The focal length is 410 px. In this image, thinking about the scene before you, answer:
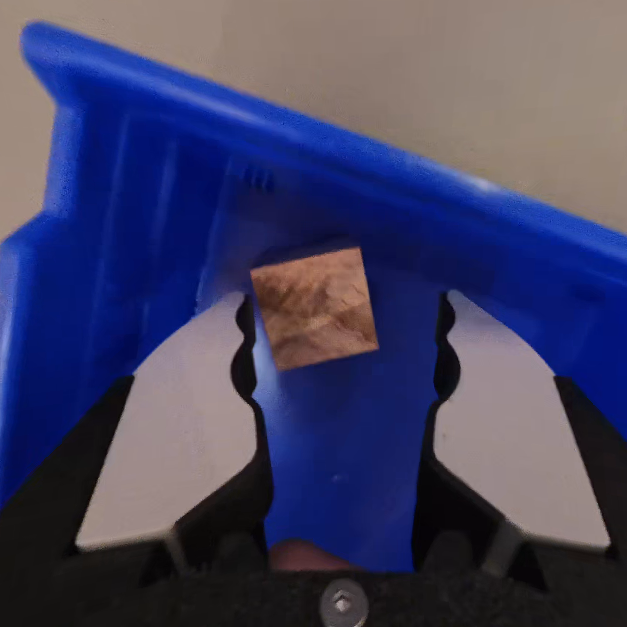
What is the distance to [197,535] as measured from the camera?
0.07 meters

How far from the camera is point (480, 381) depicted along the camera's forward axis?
8.5 centimetres

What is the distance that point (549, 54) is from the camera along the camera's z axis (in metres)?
0.16

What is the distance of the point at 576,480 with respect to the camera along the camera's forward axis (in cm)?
6.3

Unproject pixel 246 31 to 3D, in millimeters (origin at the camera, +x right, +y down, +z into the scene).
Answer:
(-23, -105, 157)

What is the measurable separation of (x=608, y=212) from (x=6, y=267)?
217 millimetres

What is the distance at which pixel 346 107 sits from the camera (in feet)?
0.54

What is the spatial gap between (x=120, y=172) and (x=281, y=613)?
0.09m

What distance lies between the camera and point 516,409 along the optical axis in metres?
0.08

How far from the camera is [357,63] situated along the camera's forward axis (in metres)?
0.16

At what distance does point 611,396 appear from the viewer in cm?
16.6

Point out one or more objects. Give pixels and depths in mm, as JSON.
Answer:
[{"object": "brown wooden cube", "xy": [314, 307], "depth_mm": 144}, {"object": "blue bin", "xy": [546, 238], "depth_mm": 83}]

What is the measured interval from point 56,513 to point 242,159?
0.09 meters

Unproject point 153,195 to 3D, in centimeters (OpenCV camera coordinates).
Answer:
(-4.2, -3.1, 11.4)
